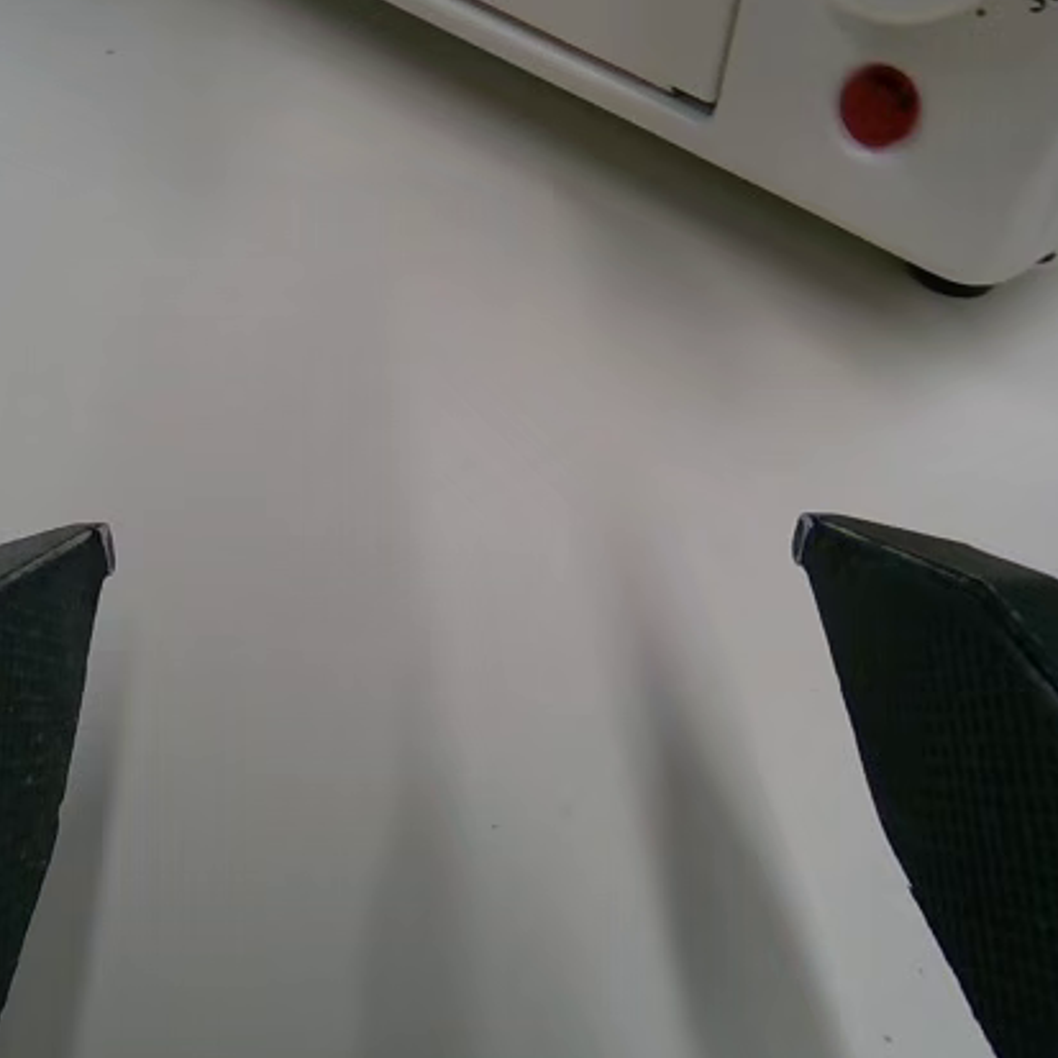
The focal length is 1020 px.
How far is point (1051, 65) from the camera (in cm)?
15.2
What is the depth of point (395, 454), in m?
0.182
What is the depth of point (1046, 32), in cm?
15.0
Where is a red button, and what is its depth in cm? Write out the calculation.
Pixel: (879, 106)
Edge pixels: (849, 77), (907, 135)
Span in the image = √((907 − 849)² + (135 − 77)²) = 82 px
Real span ≈ 1.4 cm
Distance from the camera = focal length × real span / span in the image = 1020 × 1.4 / 82 = 17.4 cm
